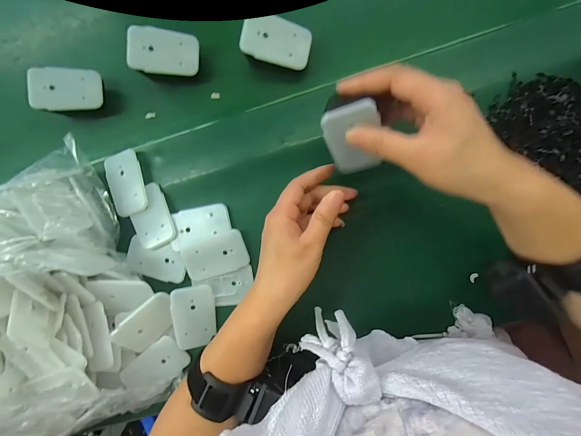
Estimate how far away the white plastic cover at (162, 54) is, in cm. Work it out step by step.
Edge pixels: (126, 48), (199, 53)
Physical span ≈ 7.4 cm
Span in pixels = √((199 - 126)² + (53 - 48)²) = 73 px
Focal length ≈ 290 px
Distance from the camera = focal length × physical span / span in pixels = 290 × 7.4 / 73 = 29.4 cm
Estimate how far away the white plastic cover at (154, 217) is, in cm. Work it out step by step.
Edge pixels: (145, 185), (168, 243)
Physical span ≈ 6.8 cm
Span in pixels = √((168 - 145)² + (243 - 185)²) = 62 px
Distance from the camera = focal length × physical span / span in pixels = 290 × 6.8 / 62 = 31.8 cm
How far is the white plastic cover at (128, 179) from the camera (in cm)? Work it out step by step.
Edge pixels: (118, 152), (134, 214)
Physical span ≈ 6.9 cm
Span in pixels = √((134 - 118)² + (214 - 152)²) = 64 px
Distance from the camera = focal length × physical span / span in pixels = 290 × 6.9 / 64 = 31.3 cm
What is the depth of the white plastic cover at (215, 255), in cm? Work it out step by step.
Edge pixels: (184, 265), (245, 245)
Physical span ≈ 6.9 cm
Span in pixels = √((245 - 184)² + (265 - 245)²) = 64 px
Distance from the camera = focal length × physical span / span in pixels = 290 × 6.9 / 64 = 31.3 cm
